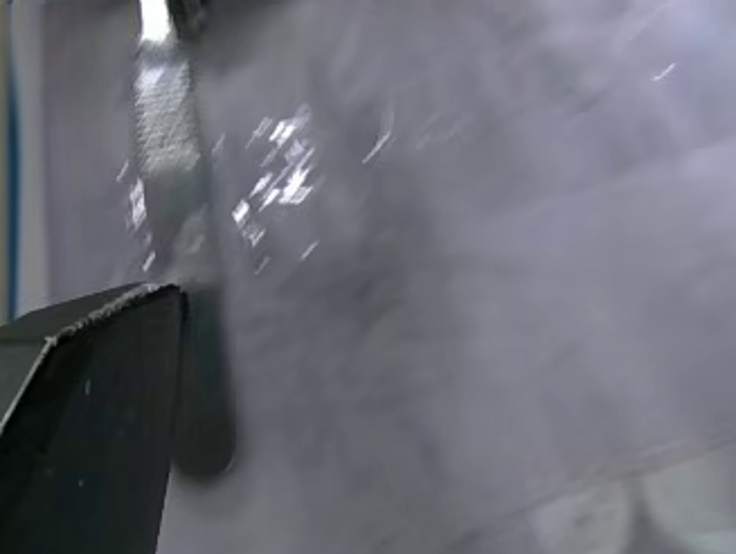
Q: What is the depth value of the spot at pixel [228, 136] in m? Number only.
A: 0.168
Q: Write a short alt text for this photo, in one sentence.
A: A blurry close-up of a dark gripper part beside a long, partly shiny object over a grey surface with bright glints.
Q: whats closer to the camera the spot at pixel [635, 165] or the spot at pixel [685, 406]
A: spot at pixel [685, 406]
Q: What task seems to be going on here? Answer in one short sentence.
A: The gripper seems to be moving a long tool with a textured metallic part over a grey surface.
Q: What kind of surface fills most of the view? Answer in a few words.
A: A pale purplish-grey surface.
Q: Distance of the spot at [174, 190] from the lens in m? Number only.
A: 0.162
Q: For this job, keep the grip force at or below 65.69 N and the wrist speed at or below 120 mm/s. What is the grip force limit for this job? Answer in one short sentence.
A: The grip force limit is 65.69 N.
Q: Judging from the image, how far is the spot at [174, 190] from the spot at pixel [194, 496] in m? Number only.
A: 0.058
